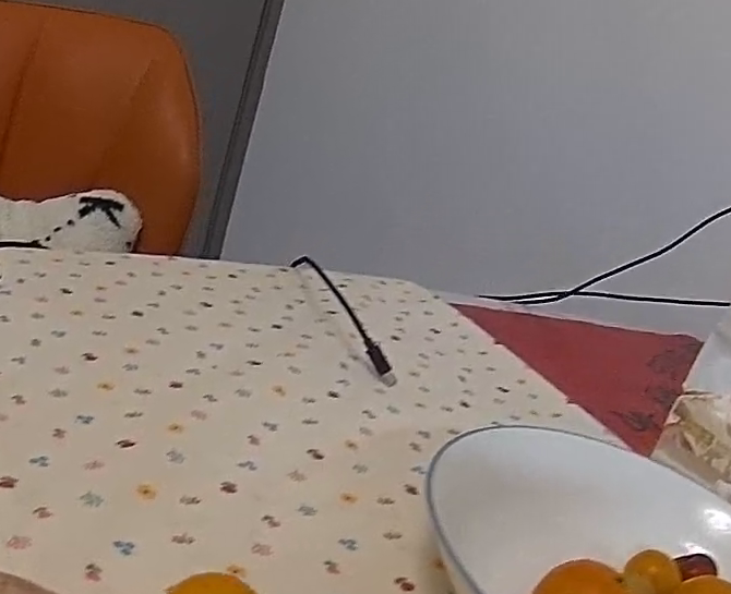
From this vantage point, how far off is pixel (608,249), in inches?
44.1 in.
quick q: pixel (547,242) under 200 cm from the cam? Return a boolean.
True
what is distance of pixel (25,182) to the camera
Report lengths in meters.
0.883 m.
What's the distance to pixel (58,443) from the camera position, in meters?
0.304 m.
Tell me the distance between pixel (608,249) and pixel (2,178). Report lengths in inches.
31.6 in.
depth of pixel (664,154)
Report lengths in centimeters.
104.6 cm.
